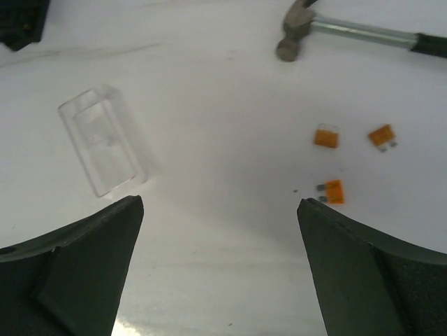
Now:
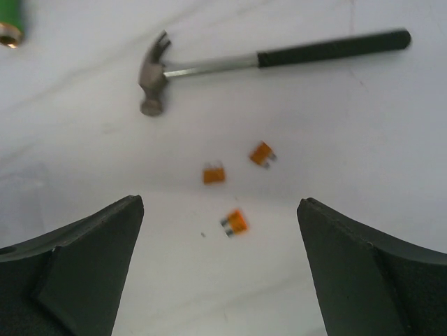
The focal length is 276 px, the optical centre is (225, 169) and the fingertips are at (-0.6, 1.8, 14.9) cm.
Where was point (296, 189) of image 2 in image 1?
[409, 180]
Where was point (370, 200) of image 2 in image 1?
out of view
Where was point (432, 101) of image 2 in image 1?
out of view
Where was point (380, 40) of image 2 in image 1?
out of view
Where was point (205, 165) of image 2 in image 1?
[320, 125]
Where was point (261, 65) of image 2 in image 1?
[414, 48]
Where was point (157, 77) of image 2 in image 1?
[306, 21]
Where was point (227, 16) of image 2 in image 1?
out of view
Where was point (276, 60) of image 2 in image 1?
[435, 49]
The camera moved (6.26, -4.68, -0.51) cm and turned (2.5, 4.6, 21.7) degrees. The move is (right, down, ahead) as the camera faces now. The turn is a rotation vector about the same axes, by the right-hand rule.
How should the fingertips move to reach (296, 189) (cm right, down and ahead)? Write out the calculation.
In image 1: (409, 180)
Lens distortion: small
Corrected for the turn = (409, 180) rotated by (-2.5, -4.6, -21.7) degrees = (372, 130)
Disparity in x = 372 - 296 = 76 px
Pixels from centre = 372 - 225 = 147 px
Depth = (focal length × move right - pixels from centre × move ahead) / disparity = (276 × 6.26 - 147 × (-0.51)) / 76 = (1727.76 - (-74.97)) / 76 = 1802.73 / 76 = 23.7 cm
Right of the camera = (x - centre x) × depth / focal length = (296 - 225) × 23.7 / 276 = 6.1 cm
Down from the camera = (y - centre y) × depth / focal length = (189 - 169) × 23.7 / 276 = 1.7 cm
Offset = (right, down, depth) - fingertips = (6.1, 1.7, 23.7) - (-0.6, 1.8, 14.9) = (6.7, -0.1, 8.8) cm
Between the fingers? no
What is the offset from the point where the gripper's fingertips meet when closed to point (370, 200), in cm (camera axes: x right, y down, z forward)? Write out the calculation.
In image 1: out of view, so can't triangulate
Estimated depth ≈ 22.4 cm
Right of the camera = (x - centre x) × depth / focal length = (370 - 225) × 22.4 / 276 = 11.8 cm
Down from the camera = (y - centre y) × depth / focal length = (200 - 169) × 22.4 / 276 = 2.5 cm
Offset = (right, down, depth) - fingertips = (11.8, 2.5, 22.4) - (-0.6, 1.8, 14.9) = (12.4, 0.7, 7.5) cm
Between the fingers? no
